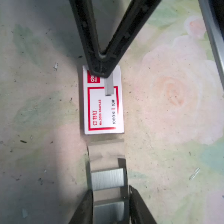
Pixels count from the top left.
The off-center distance of the pale tray located at x=106, y=151 from the gripper centerline is 3 mm left.
The in-plane displacement between the gripper axis and the red-and-white box located at x=103, y=112 amounts to 5 mm left and 51 mm up.
The fingertips would come level with the pale tray located at x=106, y=151 after a forward move of 13 mm.
Moving straight along its axis, the tool tip reaches the level of the red-and-white box located at x=103, y=112 after 28 mm.
